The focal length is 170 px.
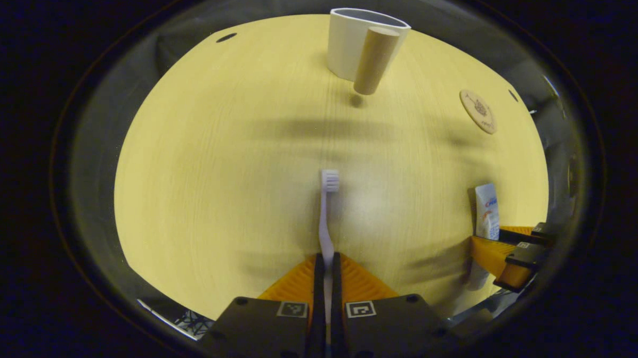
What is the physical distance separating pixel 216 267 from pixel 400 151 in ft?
0.783

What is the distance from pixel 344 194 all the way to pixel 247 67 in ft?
0.799

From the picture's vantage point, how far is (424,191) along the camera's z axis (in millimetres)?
149

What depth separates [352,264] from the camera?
0.115 metres

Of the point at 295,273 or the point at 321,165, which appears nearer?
the point at 295,273

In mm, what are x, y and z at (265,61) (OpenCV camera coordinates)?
(-80, -197, 187)

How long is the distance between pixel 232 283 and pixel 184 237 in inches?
3.21

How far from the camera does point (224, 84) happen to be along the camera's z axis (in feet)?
0.588

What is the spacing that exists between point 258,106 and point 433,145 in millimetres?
203

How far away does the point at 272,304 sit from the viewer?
60mm

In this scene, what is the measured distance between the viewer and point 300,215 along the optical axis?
5.73 inches

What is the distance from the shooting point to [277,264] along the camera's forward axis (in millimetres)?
137

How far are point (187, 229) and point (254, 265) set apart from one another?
0.092m

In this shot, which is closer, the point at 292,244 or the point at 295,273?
the point at 295,273

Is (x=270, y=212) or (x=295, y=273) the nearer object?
(x=295, y=273)

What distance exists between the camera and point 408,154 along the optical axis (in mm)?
156

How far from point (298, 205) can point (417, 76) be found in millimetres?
258

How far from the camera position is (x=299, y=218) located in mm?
145

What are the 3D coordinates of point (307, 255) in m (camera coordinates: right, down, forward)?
(-0.010, 0.078, 0.139)

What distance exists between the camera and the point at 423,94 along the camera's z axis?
0.562 ft

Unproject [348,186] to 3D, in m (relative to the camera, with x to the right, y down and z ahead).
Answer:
(0.026, 0.008, 0.150)
